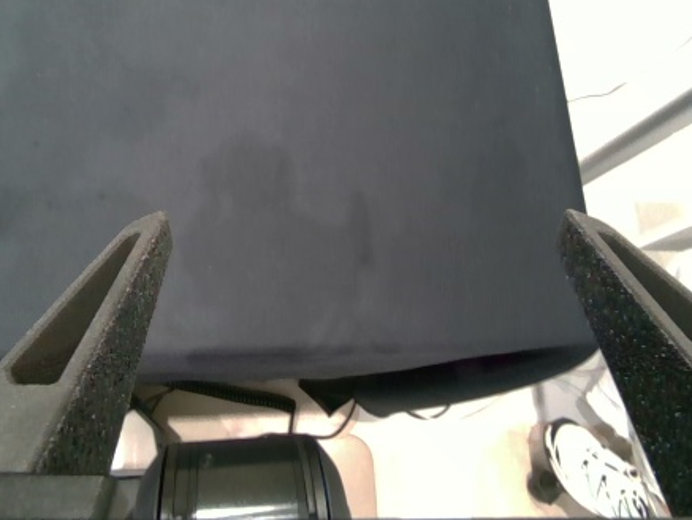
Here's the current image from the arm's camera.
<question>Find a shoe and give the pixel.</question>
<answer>x=596, y=473</answer>
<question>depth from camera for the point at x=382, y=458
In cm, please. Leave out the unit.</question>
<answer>106.3</answer>
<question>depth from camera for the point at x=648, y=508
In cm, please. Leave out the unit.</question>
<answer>98.4</answer>
